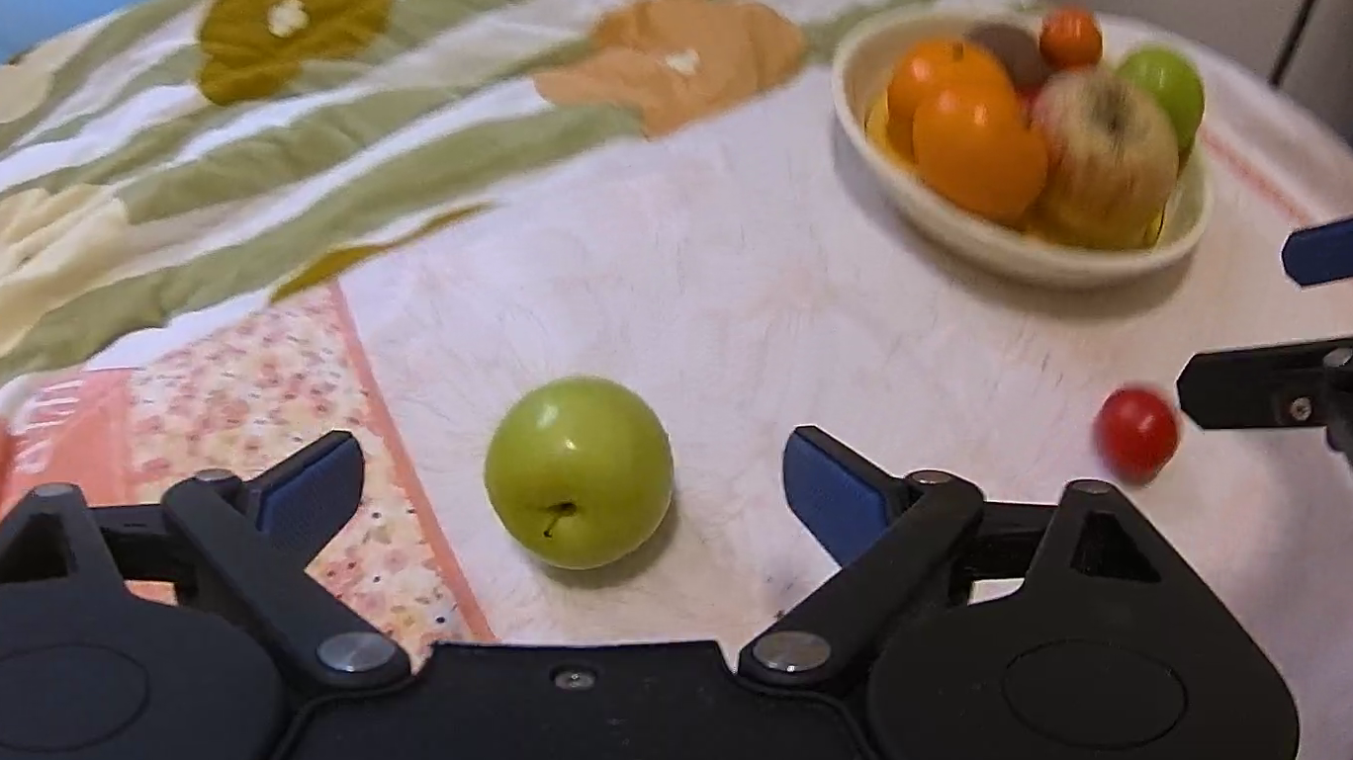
**If the gripper drifted off the red fruit at (1133, 427) and ended up over the green apple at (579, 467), which way did it drift, left or right?**
left

**If some code reports x(the red fruit at (1133, 427)) > x(the green apple) for this photo, which way across the image, right or left, does its x-axis run?**
right

